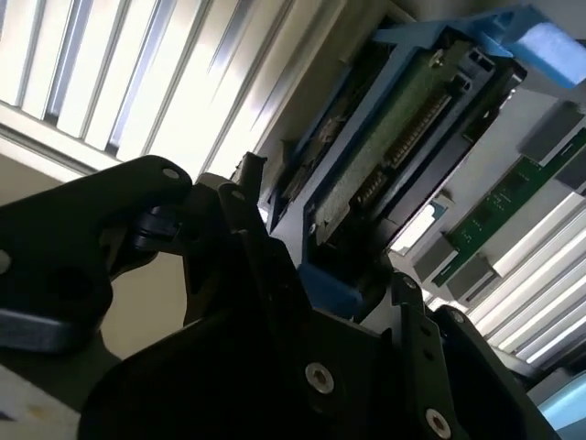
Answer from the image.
> Tell me if point x=413, y=82 is beyond 5.9 cm from the camera.
A) Yes
B) No
A) Yes
> Which has the lower depth value, point x=15, y=36 or point x=407, y=355?
A) point x=407, y=355
B) point x=15, y=36
A) point x=407, y=355
> How far back from the lens is point x=224, y=219?
A) 10.2 cm
B) 6.0 cm
A) 10.2 cm
> Which is closer: point x=341, y=409, point x=360, y=280?
A) point x=341, y=409
B) point x=360, y=280
A) point x=341, y=409
> What's the range from the camera to point x=399, y=115?
A) 9.6 cm
B) 5.1 cm
C) 18.2 cm
A) 9.6 cm
> how far is point x=15, y=36 from point x=224, y=219 in real life
A) 35.2 cm
B) 21.1 cm
C) 12.6 cm
D) 7.6 cm
B) 21.1 cm
> how far between point x=399, y=115 and point x=341, y=409
A) 7.2 cm
B) 13.4 cm
C) 24.8 cm
D) 3.9 cm
A) 7.2 cm
